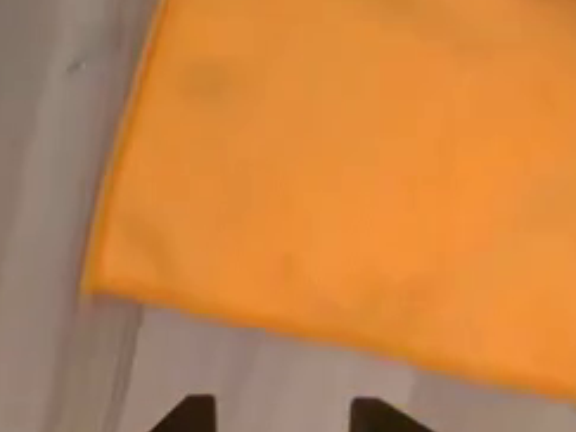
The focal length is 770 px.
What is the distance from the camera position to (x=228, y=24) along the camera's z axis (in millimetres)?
251

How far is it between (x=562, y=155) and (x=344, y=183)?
0.254 feet

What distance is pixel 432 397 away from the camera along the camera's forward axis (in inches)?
10.40

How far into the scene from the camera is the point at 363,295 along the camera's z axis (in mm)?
260

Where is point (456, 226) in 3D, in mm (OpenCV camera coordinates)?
(56, 4, 267)

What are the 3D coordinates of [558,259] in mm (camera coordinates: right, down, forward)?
(93, 16, 274)

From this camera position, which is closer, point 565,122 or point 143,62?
point 143,62

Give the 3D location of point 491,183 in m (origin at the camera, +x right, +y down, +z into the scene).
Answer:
(0.068, -0.010, 0.270)

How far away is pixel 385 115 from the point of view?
26.2 cm

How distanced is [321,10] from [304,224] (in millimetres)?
69

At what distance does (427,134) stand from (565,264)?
0.219ft

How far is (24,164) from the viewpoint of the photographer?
0.240 meters

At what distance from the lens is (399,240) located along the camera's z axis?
26.3cm

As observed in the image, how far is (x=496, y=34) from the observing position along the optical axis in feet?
0.889

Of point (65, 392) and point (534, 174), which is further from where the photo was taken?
point (534, 174)

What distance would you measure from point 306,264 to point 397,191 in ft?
0.128

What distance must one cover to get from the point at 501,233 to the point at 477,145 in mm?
31

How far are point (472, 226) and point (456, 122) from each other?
0.116 feet

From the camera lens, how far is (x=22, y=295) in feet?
0.782

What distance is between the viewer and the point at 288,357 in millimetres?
254
